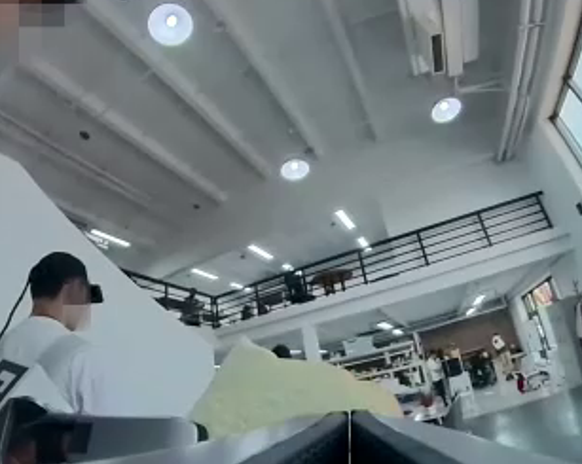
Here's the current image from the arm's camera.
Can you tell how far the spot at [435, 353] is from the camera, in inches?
roughly 255.0 in

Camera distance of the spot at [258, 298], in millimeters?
roughly 6792 mm

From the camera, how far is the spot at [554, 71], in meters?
roughly 2.891 m

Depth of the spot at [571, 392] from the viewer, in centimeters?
roughly 273.4 cm

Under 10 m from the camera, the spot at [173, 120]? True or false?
true

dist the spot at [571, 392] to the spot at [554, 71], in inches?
roughly 199.6 in

